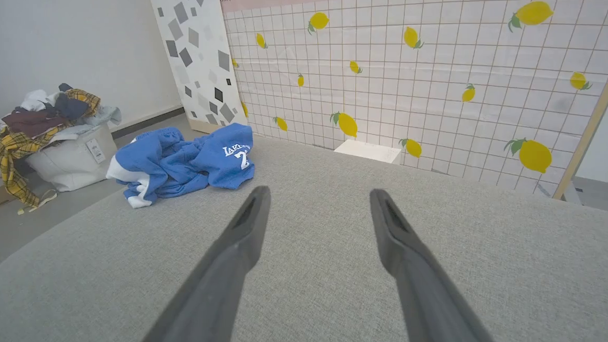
How far away from the viewer does the spot at pixel 63,46 sit? Answer in centimeters. Round it.
roughly 135 centimetres
From where the camera is, is the spot at pixel 266,290 the more distant one compared to the spot at pixel 384,41?
no
Now find how far the spot at pixel 63,46 is from the spot at pixel 266,290. Answer in centimeters. Round it.
roughly 184 centimetres
Q: distance between the spot at pixel 28,45 and the spot at pixel 103,4? Answer in centimeters. Round it.
roughly 43 centimetres
At what distance from the camera does the spot at pixel 103,4 appear? Answer in centimeters. Round it.
roughly 141 centimetres
How far does the spot at pixel 444,35 sit from the spot at pixel 422,230? Answer in centimeters. Round it.
roughly 64 centimetres
distance from camera to the spot at pixel 422,230? Answer in centimeters. Round it.
roughly 28 centimetres
